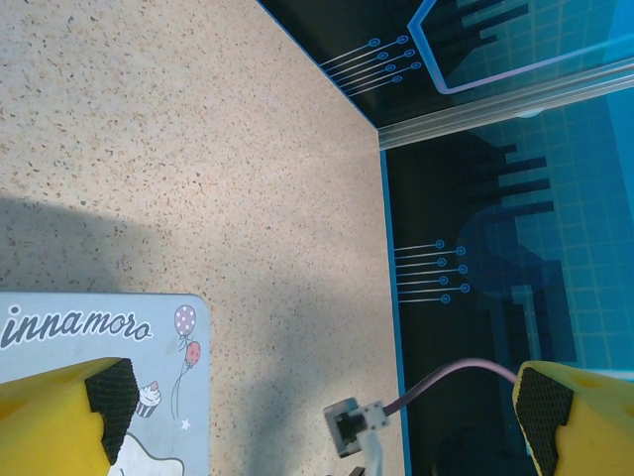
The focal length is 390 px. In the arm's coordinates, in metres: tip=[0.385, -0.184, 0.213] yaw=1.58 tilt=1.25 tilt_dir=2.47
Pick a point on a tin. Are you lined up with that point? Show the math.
Tin: at (99, 327)
Where the gripper would land if lowered straight down: left of the image
Offset right in the image ≈ 0.019 m
Offset up in the image ≈ 0.021 m
Image right, in the arm's axes = (cos(yaw), sin(yaw)) = (cos(1.58), sin(1.58)) = (-0.009, 1.000)
Image up, in the arm's axes = (-sin(yaw), cos(yaw)) = (-1.000, -0.009)
Move = offset right × image right + offset up × image up = 0.019 × (-0.009, 1.000) + 0.021 × (-1.000, -0.009) = (-0.021, 0.019) m
New position = tip + move = (0.385, -0.184) + (-0.021, 0.019) = (0.364, -0.165) m
Distance to move = √((-0.021)² + 0.019²) = 0.028 m
Lined up (within 0.02 m)? 0.028 ≥ 0.02, so no
